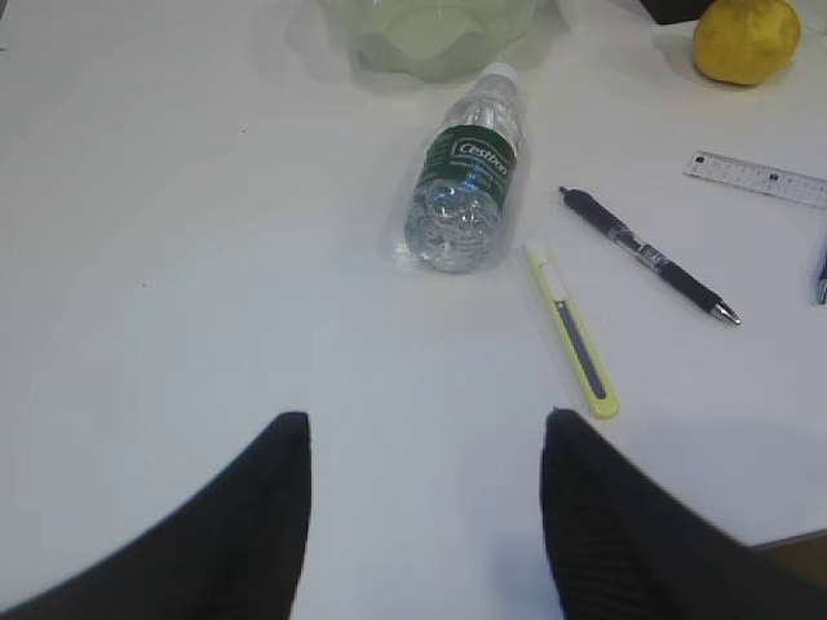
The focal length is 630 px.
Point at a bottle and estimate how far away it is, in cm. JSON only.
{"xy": [455, 216], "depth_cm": 38.7}
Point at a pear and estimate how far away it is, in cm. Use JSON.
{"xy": [747, 39], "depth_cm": 47.4}
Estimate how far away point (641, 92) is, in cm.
51.8
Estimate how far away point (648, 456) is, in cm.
33.7
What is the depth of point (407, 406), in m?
0.365
